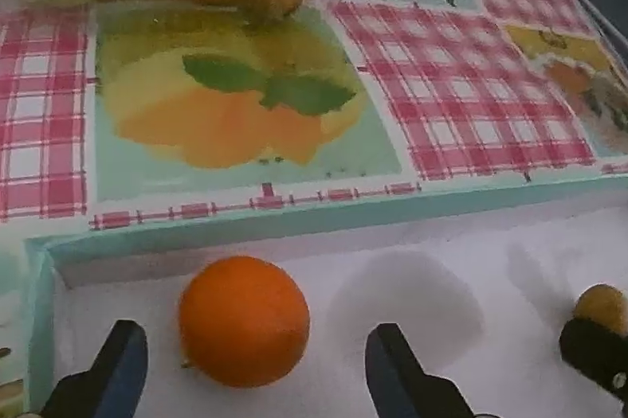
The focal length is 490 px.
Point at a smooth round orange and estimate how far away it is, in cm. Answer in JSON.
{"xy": [244, 321], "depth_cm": 11.9}
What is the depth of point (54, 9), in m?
0.208
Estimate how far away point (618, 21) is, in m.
0.337
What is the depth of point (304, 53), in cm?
21.5
